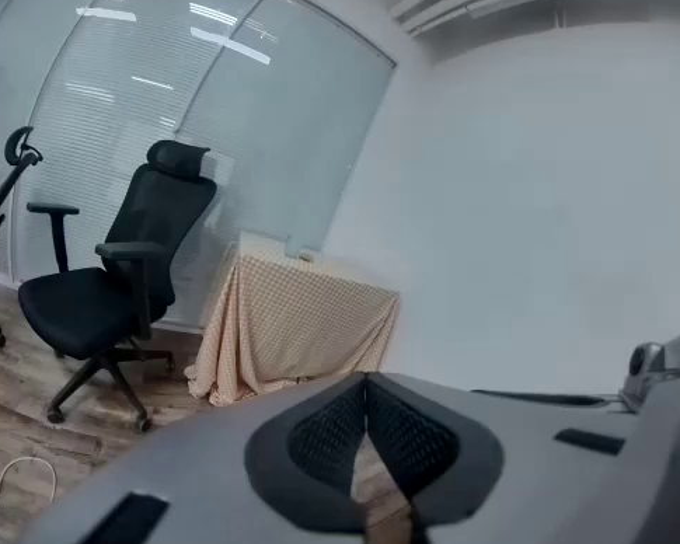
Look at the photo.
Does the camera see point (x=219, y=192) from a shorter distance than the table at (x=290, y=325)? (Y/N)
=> N
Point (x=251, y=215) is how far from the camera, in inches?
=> 48.6
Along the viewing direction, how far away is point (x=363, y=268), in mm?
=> 1273
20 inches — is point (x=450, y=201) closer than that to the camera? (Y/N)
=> N
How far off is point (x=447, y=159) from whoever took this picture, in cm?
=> 93.5
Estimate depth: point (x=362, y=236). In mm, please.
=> 1302
